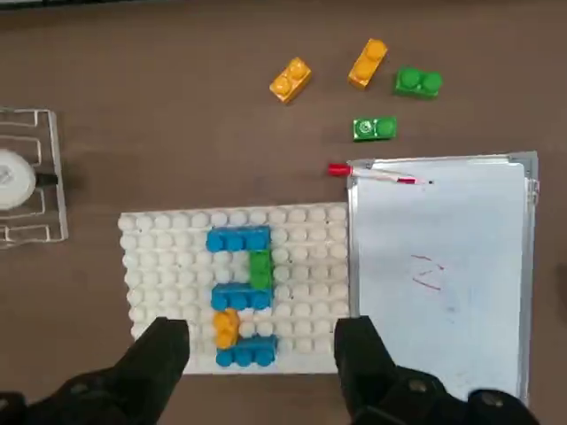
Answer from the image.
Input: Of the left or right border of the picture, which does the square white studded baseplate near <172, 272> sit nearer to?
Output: left
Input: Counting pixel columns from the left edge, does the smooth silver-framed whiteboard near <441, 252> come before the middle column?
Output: no
